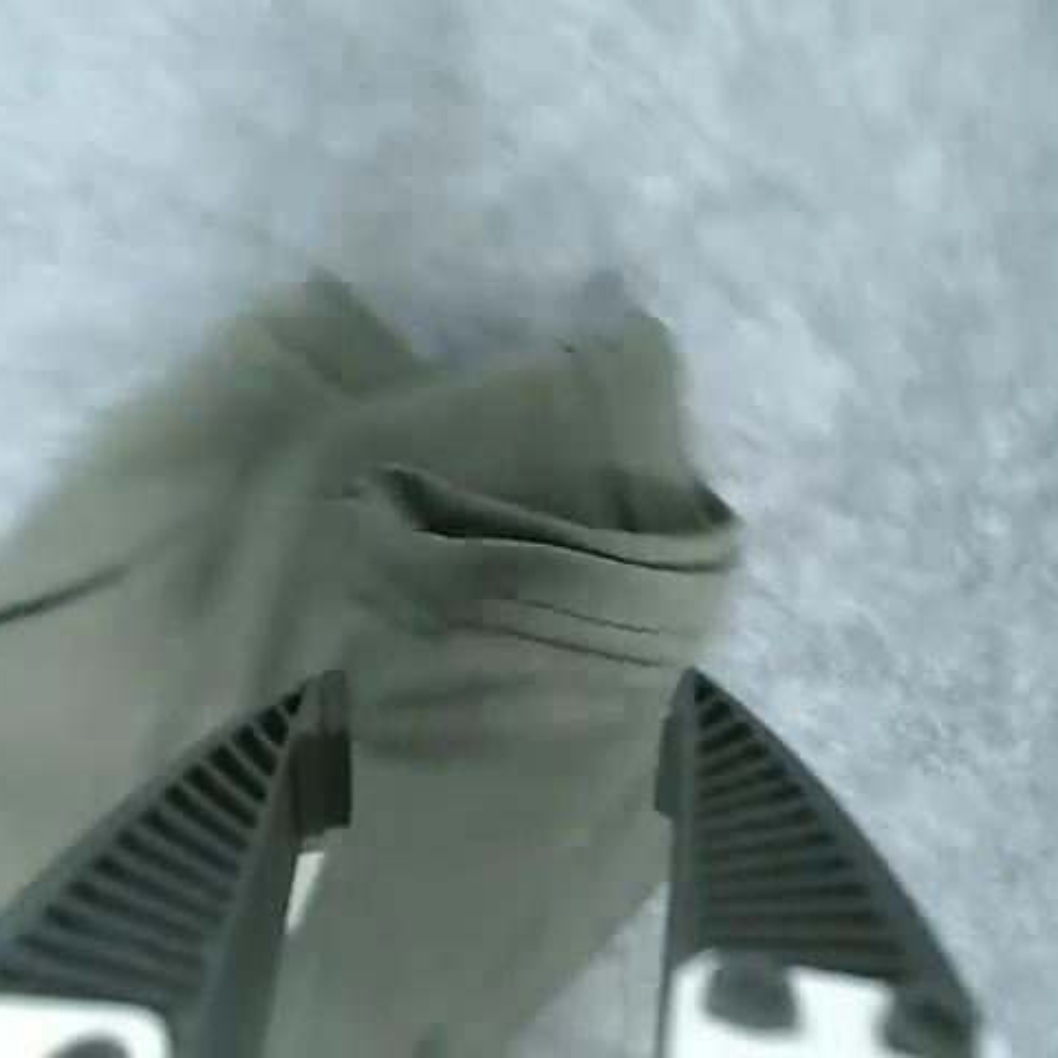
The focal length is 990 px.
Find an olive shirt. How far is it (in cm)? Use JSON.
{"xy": [497, 541], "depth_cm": 19.6}
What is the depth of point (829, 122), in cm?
21.8
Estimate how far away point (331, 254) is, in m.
0.226
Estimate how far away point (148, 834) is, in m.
0.098
